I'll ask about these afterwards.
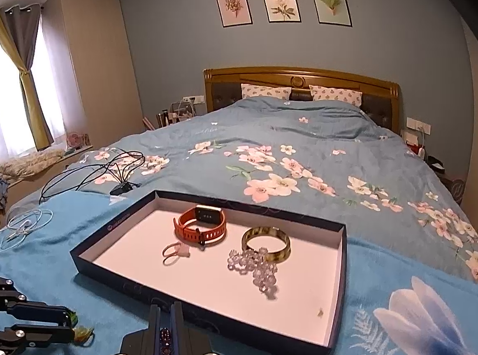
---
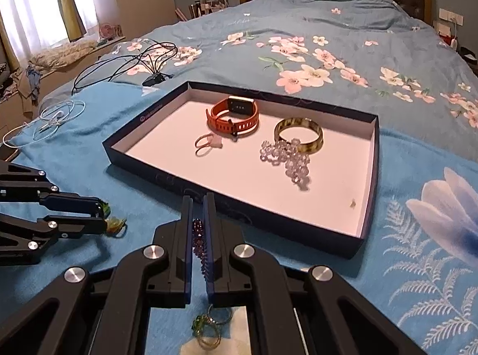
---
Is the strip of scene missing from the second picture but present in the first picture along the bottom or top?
top
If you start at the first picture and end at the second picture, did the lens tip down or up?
down
